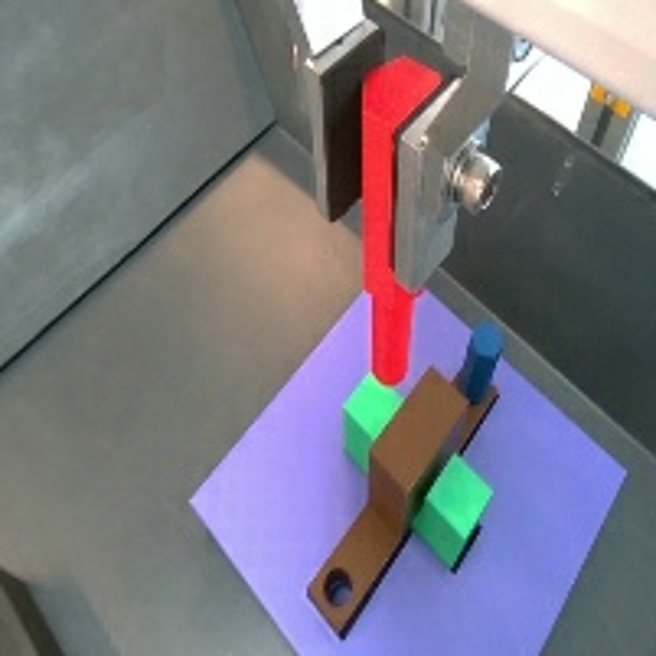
1. Estimate how far from the lens the purple slab at 536,520 is.
35.3 centimeters
2. How much distance separates the camera from the surface at 73,230?
51.2 centimeters
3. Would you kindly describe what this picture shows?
A metal gripper holds a red peg-like piece above a purple board carrying a brown bracket-shaped part, two green blocks and a blue peg.
4. Report the depth value at the blue peg at 478,357.
34.1 centimeters
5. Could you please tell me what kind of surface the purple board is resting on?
It is resting on a plain, dark grey surface with grey walls around it.
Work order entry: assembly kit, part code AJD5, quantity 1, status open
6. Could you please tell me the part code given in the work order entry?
AJD5
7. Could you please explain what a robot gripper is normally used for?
It is normally used for grasping, holding and moving objects.
8. which one is more distant the board at 399,481 or the surface at 634,275
the surface at 634,275
